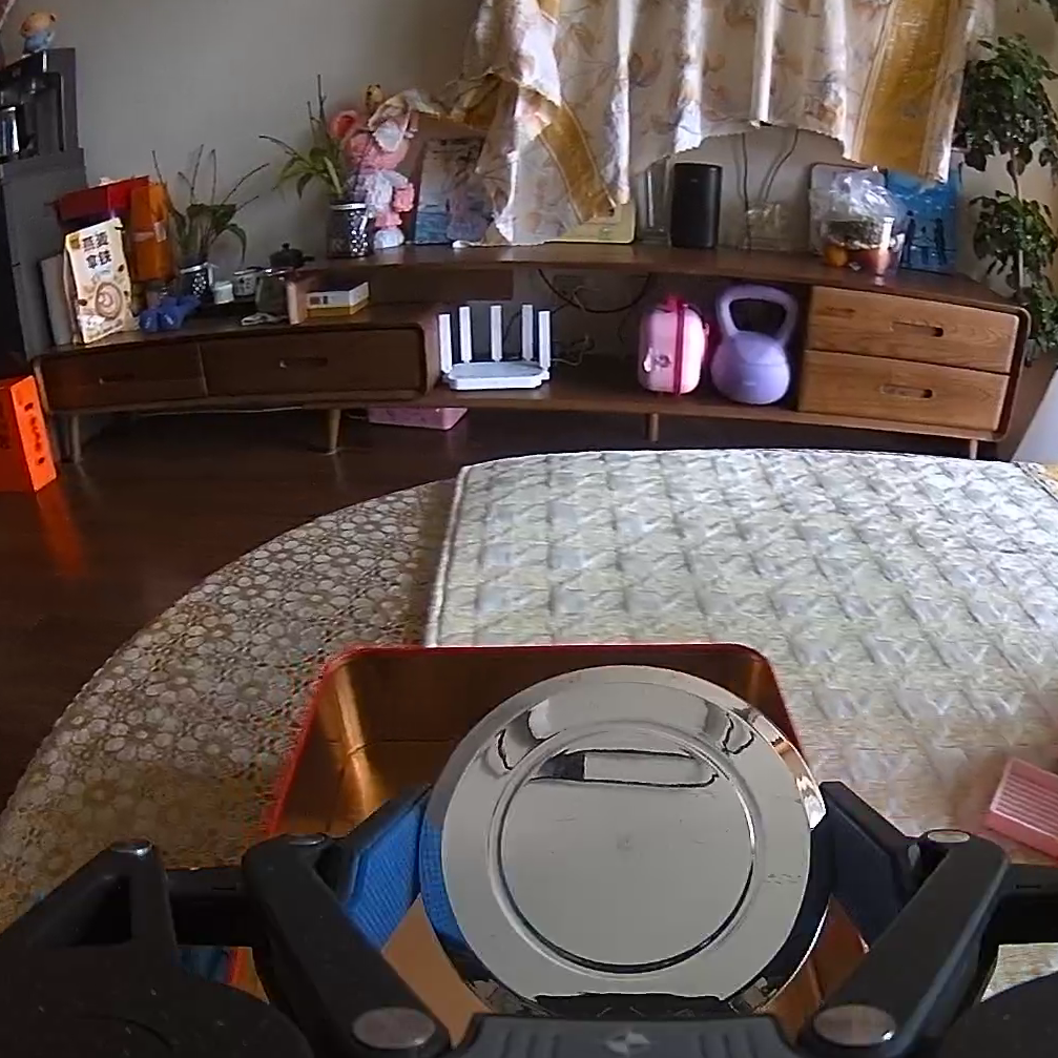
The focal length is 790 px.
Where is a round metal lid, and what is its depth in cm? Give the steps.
Position in the image: (624, 820)
Opposite edges: (440, 834), (809, 832)
Span in pixels = √((809 − 440)² + (834 − 832)²) = 369 px
Physical span ≈ 6.2 cm
Depth = focal length × physical span ÷ span in pixels = 790 × 6.2 ÷ 369 = 13.3 cm
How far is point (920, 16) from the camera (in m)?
1.353
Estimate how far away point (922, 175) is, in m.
1.515
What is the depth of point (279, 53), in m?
1.489
